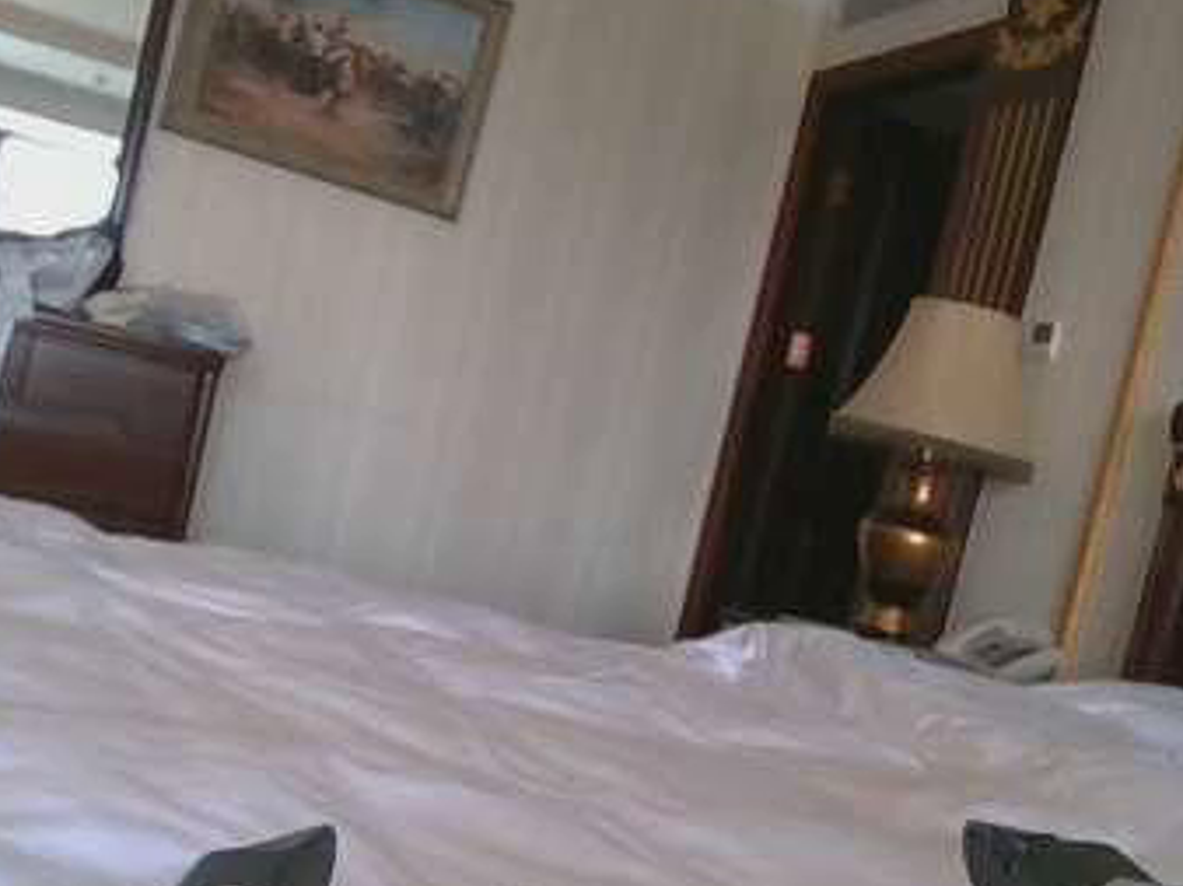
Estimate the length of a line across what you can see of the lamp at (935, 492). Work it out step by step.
Physical span ~ 70.1 cm
Opposite edges: (921, 299), (945, 609)
Apparent span = sqrt((945 - 921)**2 + (609 - 299)**2) = 311 px
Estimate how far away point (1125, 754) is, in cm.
136.0
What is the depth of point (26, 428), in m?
2.995
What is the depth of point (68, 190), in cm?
337.2
